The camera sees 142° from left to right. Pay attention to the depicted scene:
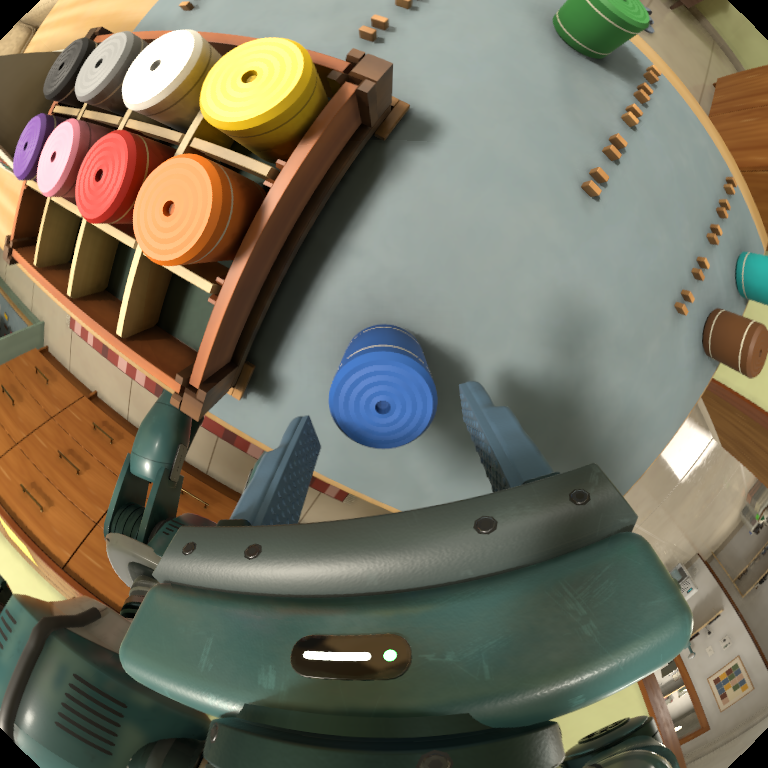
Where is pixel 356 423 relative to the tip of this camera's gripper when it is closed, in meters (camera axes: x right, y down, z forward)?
(-0.016, 0.004, 0.010)

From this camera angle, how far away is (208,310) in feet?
0.637

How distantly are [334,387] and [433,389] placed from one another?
5.0cm

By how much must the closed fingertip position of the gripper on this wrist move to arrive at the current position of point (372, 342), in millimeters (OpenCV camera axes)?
(-7, -39, 16)

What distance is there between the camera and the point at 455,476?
0.869 feet

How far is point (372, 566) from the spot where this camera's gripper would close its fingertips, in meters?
0.102

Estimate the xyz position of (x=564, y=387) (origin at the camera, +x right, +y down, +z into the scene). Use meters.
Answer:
(0.151, 0.003, 0.230)

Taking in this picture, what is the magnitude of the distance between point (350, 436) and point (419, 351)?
64 mm

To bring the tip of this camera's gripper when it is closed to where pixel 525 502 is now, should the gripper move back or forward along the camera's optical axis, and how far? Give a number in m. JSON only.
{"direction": "back", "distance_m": 0.096}

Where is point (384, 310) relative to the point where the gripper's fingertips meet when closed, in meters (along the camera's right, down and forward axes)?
(-0.001, -0.067, 0.057)

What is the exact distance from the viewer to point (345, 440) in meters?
0.250

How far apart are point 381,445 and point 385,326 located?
0.080m

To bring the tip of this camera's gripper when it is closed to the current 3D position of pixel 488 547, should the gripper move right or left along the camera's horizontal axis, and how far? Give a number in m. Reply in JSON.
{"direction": "right", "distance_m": 0.018}

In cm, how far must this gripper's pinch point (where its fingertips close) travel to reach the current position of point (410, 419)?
1.5

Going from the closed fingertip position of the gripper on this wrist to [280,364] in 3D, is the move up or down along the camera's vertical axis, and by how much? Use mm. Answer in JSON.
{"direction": "up", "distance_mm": 31}

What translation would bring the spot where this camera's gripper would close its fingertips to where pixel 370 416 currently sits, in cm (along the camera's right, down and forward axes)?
(-0.8, 0.0, 0.8)

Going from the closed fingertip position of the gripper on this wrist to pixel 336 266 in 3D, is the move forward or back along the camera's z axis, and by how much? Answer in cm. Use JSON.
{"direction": "forward", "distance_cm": 4.6}

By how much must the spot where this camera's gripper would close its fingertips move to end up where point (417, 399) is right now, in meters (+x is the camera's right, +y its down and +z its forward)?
(0.016, -0.009, 0.004)

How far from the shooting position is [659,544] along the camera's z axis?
1.675 meters

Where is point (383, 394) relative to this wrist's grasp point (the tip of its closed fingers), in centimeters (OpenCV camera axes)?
(-0.2, -1.1, 0.3)
